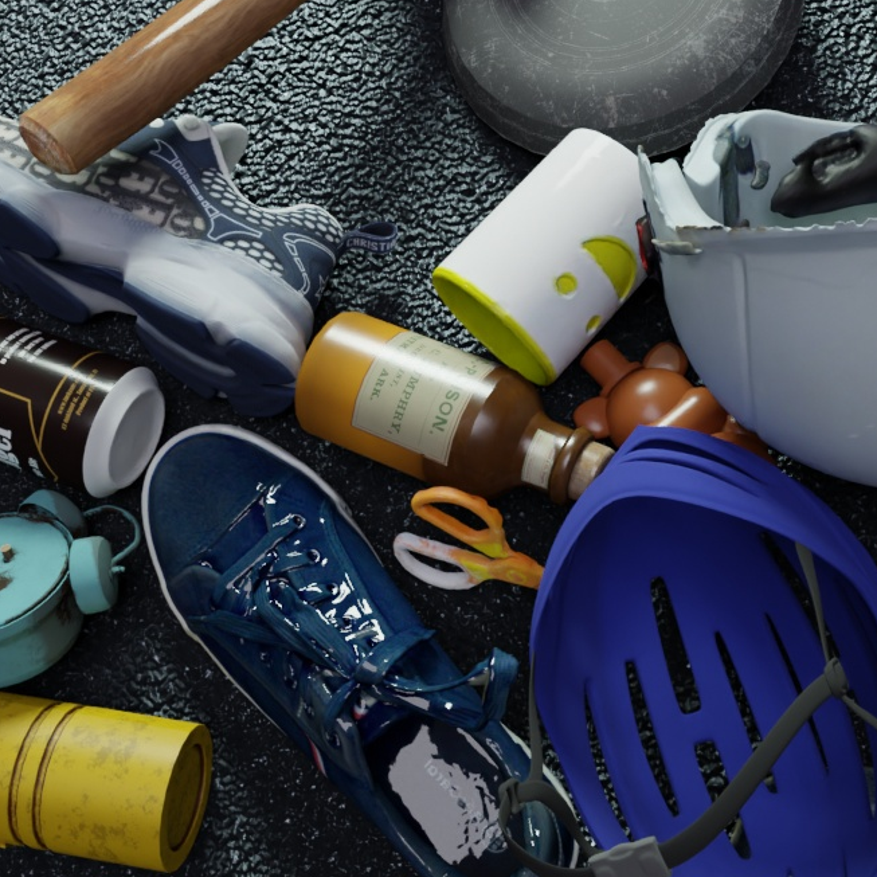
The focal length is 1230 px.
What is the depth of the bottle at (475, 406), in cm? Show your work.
Opposite edges: (303, 357), (598, 475)
Actual size ≈ 15.7 cm
Size in pixels = √((598 − 303)² + (475 − 357)²) = 318 px
Distance = focal length × actual size / size in pixels = 1230 × 15.7 / 318 = 60.7 cm
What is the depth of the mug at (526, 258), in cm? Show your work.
Opposite edges: (636, 156), (468, 331)
Actual size ≈ 12.4 cm
Size in pixels = √((636 − 468)² + (331 − 156)²) = 243 px
Distance = focal length × actual size / size in pixels = 1230 × 12.4 / 243 = 62.8 cm
